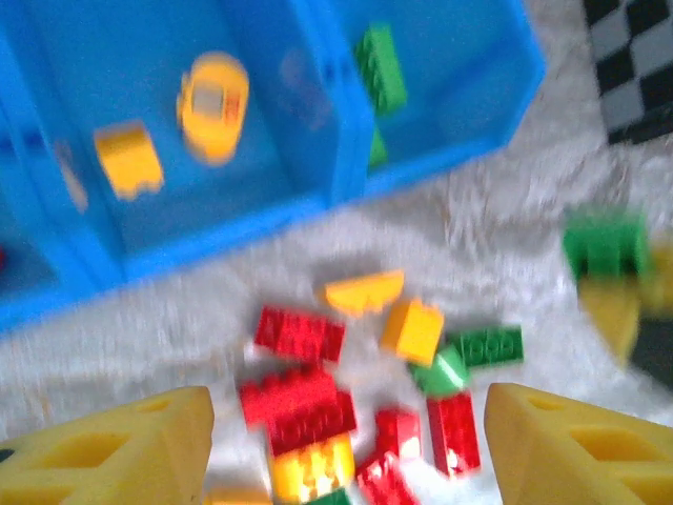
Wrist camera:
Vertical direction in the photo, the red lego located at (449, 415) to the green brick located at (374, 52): up.
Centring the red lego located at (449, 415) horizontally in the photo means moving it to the left.
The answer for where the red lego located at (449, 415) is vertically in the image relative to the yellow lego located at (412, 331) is down.
